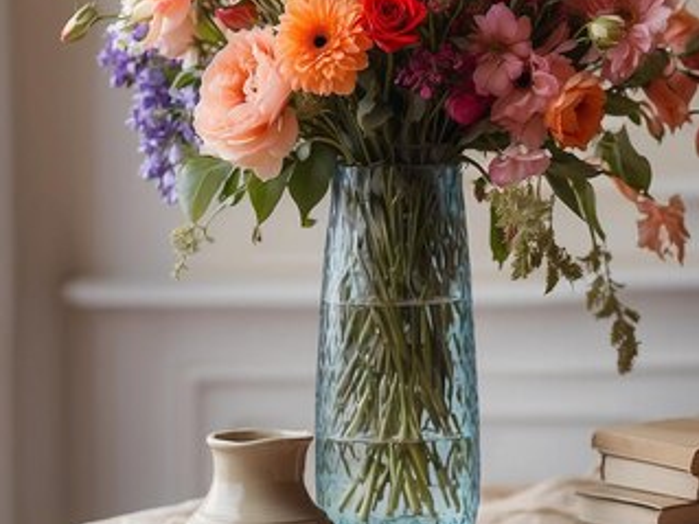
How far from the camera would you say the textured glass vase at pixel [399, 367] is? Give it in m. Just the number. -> 2.15
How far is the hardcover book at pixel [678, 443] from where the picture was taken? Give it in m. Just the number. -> 2.24
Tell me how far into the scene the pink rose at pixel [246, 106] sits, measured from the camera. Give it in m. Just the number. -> 2.04
